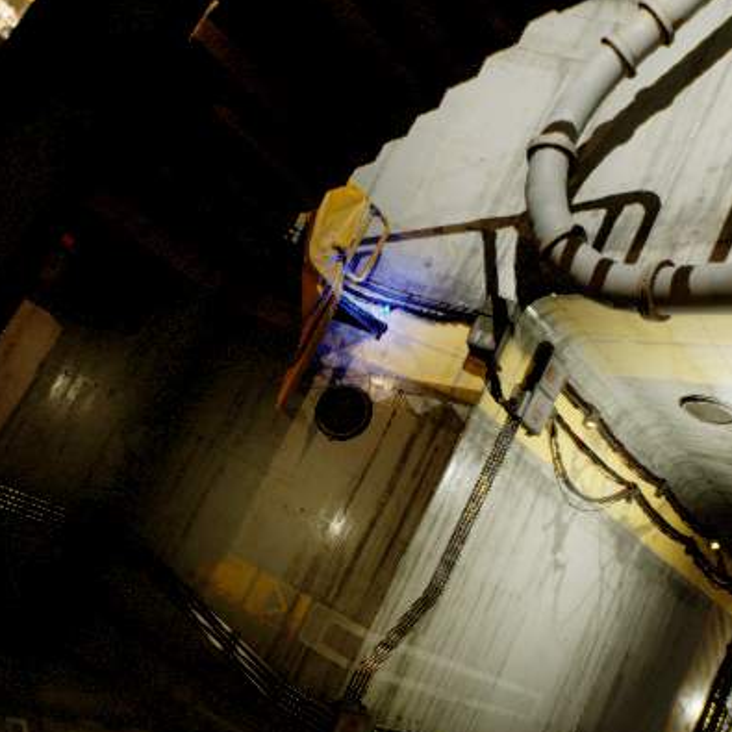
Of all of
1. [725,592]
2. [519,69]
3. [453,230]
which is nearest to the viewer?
[453,230]

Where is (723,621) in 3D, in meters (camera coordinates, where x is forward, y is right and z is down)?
(13.76, 8.79, 6.30)

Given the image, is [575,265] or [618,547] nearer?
[575,265]

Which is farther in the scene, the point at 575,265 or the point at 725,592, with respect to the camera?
the point at 725,592

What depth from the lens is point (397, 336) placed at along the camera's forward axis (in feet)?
28.8

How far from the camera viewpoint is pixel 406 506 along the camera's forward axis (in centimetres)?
779

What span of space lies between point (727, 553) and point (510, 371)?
365 inches

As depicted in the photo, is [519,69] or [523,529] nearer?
[523,529]

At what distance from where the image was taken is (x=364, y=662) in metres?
7.24

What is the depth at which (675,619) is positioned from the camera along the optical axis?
1225 cm

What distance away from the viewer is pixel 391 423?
8.28 meters

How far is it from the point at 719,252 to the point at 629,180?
2061mm

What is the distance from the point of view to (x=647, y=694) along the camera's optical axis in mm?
11855

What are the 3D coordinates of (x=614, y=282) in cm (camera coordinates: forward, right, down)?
(663, 274, -88)

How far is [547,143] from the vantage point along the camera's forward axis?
7886 mm

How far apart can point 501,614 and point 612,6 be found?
980 cm

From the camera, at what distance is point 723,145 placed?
24.2 feet

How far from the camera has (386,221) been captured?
8958 millimetres

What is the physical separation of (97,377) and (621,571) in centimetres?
968

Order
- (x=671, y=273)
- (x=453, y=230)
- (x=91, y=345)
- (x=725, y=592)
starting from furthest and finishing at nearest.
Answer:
(x=725, y=592)
(x=453, y=230)
(x=91, y=345)
(x=671, y=273)

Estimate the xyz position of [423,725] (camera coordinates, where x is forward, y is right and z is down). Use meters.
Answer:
(7.98, 0.83, 5.19)

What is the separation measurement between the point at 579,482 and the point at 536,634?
263 centimetres

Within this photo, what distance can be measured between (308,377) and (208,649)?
4.04 m
